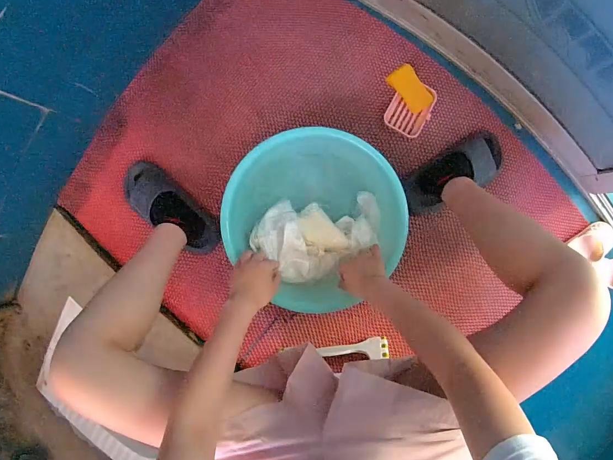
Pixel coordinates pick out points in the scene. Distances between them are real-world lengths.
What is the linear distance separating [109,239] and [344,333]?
0.60 metres

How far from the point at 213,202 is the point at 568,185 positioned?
2.827ft

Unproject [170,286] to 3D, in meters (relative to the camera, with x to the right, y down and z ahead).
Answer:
(-0.300, 0.120, 0.702)

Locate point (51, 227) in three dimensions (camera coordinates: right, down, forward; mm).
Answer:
(-667, -28, 711)

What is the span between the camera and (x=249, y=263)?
1.814ft

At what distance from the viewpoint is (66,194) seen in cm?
71.0

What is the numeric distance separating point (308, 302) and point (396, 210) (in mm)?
226

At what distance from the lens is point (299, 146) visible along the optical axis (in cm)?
60.7

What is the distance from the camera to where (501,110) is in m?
0.68

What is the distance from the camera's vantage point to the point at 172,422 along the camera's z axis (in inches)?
12.67

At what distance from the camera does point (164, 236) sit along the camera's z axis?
586 mm

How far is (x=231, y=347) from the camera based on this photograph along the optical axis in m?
0.43

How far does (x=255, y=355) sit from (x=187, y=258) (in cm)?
26.7

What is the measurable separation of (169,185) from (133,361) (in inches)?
16.49

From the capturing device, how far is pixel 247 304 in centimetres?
48.7

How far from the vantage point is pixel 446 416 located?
0.37 metres

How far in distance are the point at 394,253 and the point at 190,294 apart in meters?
0.45

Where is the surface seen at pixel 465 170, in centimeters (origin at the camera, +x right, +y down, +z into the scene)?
(33.8, -13.4, 66.6)
